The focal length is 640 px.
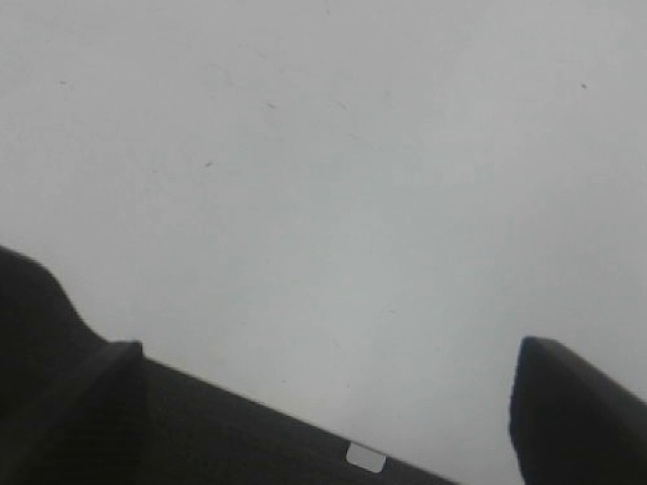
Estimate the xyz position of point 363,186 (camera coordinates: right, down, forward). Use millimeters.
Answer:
(24, -34, 383)

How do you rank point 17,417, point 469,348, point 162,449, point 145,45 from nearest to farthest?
point 17,417, point 162,449, point 469,348, point 145,45

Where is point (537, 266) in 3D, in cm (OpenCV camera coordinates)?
(12.7, 1.4, 38.0)

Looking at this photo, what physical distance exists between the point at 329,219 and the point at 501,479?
0.168m

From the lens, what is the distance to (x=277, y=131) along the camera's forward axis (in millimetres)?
387

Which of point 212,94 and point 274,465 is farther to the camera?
point 212,94

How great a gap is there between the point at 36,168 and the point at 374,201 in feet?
0.637

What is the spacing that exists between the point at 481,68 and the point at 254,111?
0.152m

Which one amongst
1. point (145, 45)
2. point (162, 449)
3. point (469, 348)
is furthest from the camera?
point (145, 45)

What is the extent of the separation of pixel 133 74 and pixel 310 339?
0.192m

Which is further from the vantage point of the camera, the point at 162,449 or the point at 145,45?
the point at 145,45

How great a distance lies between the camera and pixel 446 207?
385 millimetres

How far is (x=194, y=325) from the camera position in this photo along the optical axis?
0.349 m

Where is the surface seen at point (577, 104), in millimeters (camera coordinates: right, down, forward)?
(166, -91, 418)

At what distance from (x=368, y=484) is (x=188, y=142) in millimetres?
215

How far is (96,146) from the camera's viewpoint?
37.2 cm

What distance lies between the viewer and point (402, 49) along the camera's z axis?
0.414 metres

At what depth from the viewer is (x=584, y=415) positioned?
0.095m

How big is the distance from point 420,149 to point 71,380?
31.9cm

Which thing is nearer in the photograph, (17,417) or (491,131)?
(17,417)

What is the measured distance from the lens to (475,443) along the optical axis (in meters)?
0.346

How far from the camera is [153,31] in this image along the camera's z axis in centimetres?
39.7

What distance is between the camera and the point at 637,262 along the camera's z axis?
0.389 meters
